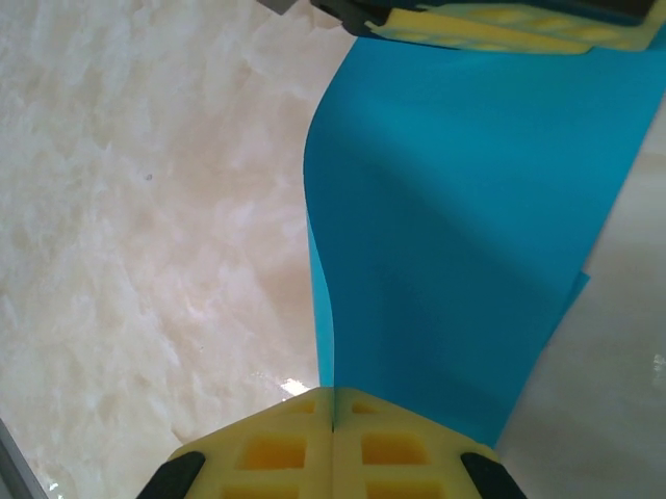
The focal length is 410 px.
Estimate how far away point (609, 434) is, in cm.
10.2
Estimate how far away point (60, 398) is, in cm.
21.7
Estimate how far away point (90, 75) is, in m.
0.248
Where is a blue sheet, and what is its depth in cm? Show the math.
Pixel: (465, 172)
Endpoints: (308, 136), (588, 252)
Span in pixels = √((588 − 308)² + (252 − 136)²) = 303 px
Physical span ≈ 10.4 cm
Distance = focal length × physical span / span in pixels = 410 × 10.4 / 303 = 14.1 cm
